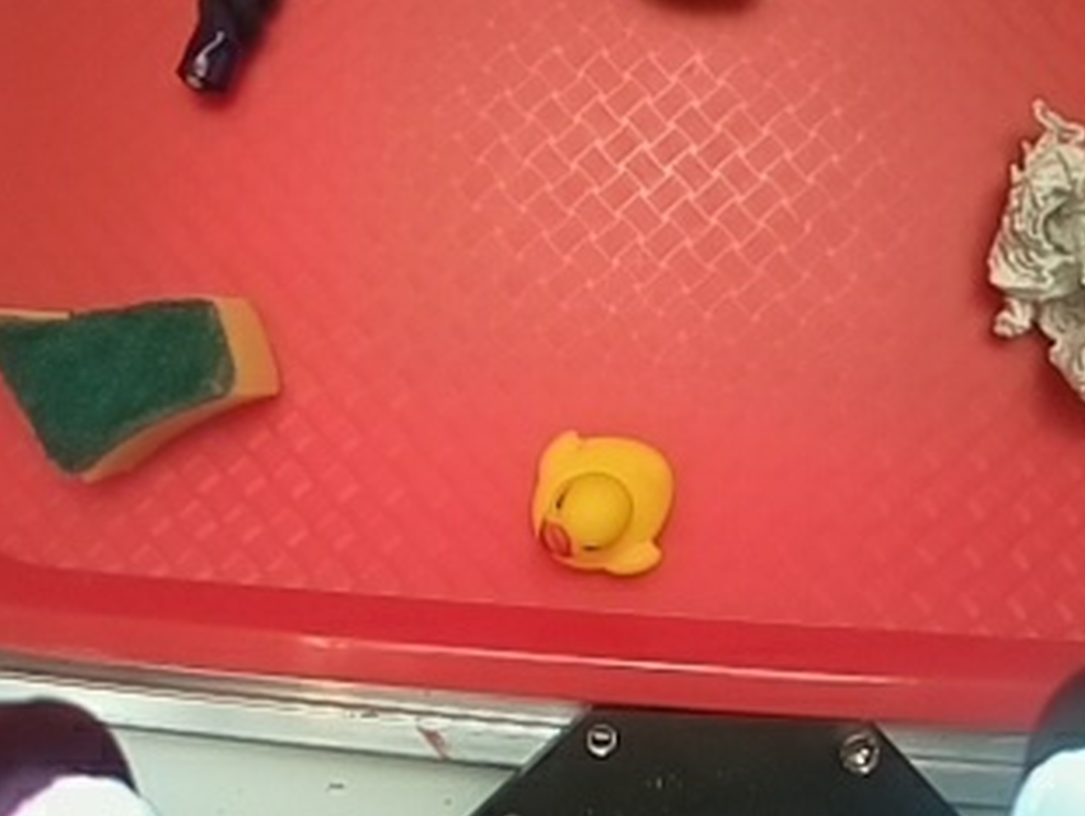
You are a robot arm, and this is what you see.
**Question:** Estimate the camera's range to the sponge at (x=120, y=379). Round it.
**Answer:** 26 centimeters

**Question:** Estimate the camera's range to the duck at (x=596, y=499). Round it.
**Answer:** 26 centimeters

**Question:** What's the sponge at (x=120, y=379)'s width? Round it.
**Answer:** 4 centimeters

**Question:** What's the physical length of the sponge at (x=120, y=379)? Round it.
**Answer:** 6 centimeters

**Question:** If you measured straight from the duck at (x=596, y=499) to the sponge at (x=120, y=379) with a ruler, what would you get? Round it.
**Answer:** 11 centimeters

